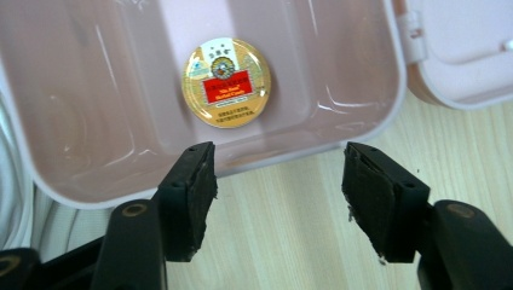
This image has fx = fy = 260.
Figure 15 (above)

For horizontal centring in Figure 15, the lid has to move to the left.
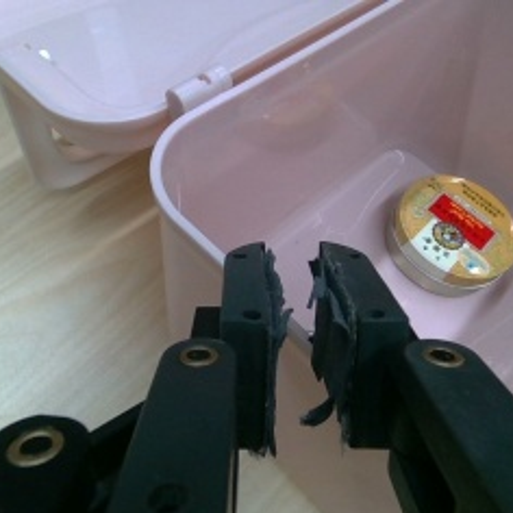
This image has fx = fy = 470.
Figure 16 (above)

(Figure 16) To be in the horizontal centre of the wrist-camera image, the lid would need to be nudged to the right.
